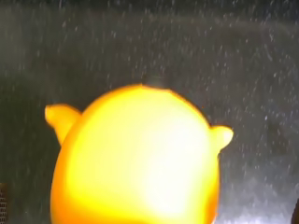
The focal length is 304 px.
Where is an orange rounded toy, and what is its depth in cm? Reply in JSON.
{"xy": [135, 181], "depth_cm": 8.6}
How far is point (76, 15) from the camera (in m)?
0.236
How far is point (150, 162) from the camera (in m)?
0.088
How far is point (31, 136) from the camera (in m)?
0.220
